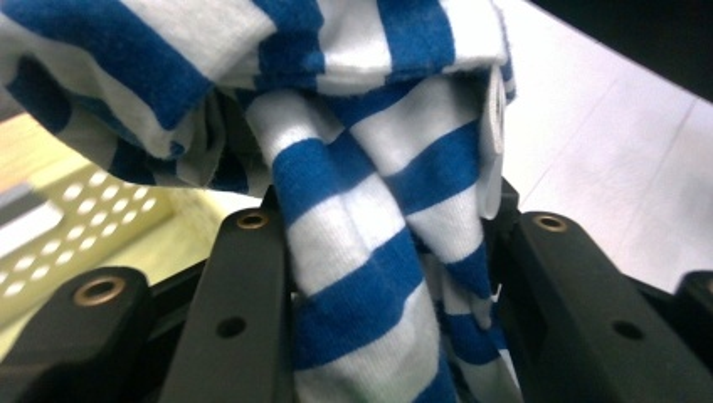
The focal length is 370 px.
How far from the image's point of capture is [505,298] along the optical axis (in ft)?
0.279

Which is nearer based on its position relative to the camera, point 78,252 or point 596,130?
point 78,252

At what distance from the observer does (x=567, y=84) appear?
45.5cm

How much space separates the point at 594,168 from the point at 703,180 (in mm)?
133

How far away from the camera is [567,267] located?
67mm

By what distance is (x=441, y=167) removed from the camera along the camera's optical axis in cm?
7.9

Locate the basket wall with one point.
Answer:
[76, 209]

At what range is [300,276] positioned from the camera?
0.235 ft

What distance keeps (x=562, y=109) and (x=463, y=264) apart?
0.430 meters

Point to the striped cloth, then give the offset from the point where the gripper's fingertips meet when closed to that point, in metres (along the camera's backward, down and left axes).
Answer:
(370,252), offset (0.034, 0.015, 0.002)

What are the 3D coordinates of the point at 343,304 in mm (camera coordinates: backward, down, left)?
(-69, 19, 2)

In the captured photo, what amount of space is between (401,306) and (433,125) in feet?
0.128

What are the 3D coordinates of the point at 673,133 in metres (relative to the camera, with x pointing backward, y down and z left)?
(-0.436, -0.083, -0.382)

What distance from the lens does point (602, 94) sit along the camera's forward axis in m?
0.455

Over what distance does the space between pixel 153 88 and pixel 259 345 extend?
48 millimetres

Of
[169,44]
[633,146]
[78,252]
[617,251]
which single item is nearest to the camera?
[169,44]

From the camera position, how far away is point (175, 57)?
6.2 cm

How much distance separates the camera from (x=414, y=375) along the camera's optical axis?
76mm
